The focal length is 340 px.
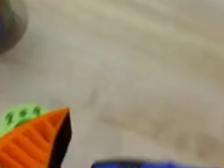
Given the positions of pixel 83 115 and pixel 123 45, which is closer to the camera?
pixel 83 115

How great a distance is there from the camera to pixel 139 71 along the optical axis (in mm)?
544

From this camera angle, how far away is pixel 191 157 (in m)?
0.49

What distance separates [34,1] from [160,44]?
22.6cm

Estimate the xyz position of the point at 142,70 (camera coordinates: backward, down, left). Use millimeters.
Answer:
(-544, -21, -49)

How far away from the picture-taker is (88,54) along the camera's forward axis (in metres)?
0.56

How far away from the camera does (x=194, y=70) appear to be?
21.28 inches

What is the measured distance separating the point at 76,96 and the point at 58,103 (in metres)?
0.03

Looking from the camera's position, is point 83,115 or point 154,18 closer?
point 83,115

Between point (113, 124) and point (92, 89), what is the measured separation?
0.218ft

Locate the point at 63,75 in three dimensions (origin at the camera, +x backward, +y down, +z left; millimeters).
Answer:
(-545, -14, 74)

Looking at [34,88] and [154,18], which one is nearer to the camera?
[34,88]

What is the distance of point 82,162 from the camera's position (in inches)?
19.38

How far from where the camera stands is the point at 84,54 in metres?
0.56

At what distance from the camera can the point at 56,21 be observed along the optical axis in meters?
0.58

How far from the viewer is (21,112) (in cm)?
50.8

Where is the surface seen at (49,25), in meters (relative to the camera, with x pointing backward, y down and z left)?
(-0.581, -0.096, 0.103)

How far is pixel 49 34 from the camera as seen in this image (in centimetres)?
57.4

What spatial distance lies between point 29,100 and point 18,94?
20mm

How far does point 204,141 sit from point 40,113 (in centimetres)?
24.2

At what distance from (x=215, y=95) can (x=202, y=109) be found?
0.03m
